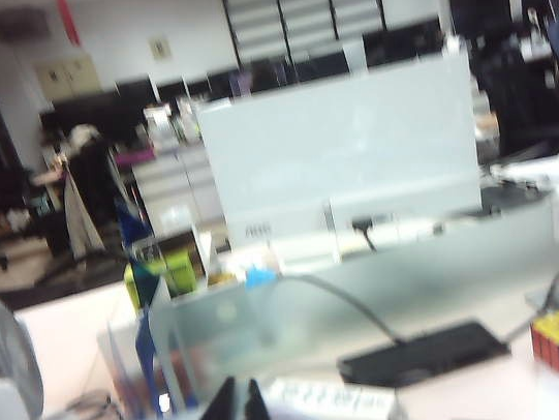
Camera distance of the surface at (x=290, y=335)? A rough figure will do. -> About 33 inches.
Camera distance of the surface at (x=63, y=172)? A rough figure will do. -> About 147 inches.
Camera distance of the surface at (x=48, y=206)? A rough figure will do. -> About 166 inches.
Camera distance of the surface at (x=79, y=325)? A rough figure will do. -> About 47 inches.
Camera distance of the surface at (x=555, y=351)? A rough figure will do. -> About 26 inches.
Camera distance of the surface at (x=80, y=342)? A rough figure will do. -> About 44 inches.
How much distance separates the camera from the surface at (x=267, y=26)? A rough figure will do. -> Estimated at 243 inches.
